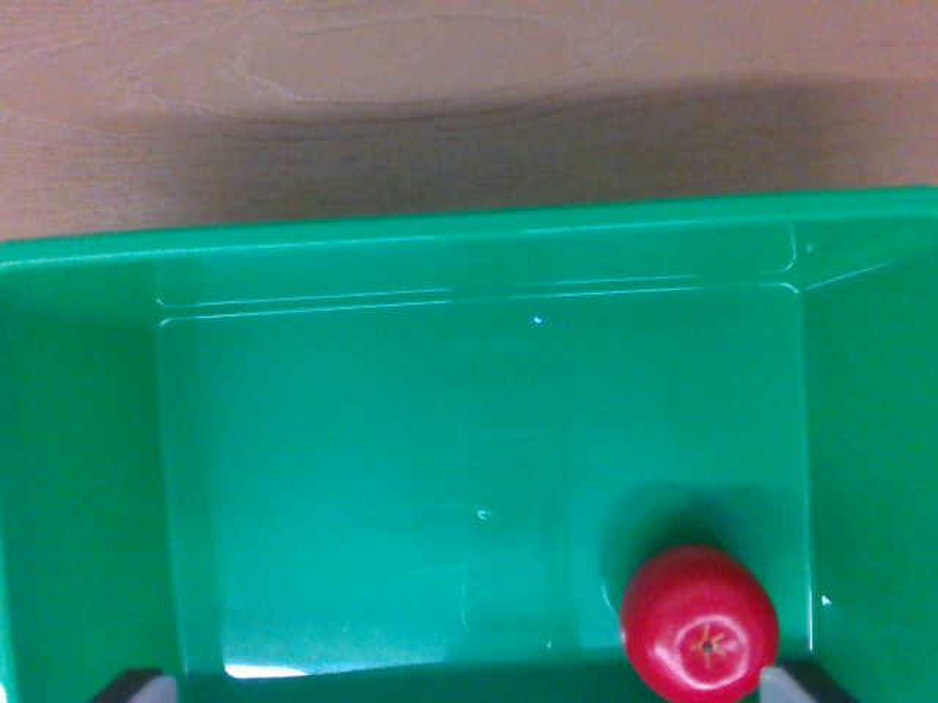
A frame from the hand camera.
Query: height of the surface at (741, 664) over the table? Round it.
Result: around 3 in
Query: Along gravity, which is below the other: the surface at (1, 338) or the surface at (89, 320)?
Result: the surface at (89, 320)
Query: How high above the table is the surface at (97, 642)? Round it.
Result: around 3 in
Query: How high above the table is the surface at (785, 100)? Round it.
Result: around 0 in
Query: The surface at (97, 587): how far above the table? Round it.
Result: around 3 in
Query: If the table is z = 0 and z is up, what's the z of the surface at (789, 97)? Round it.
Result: around 0 in
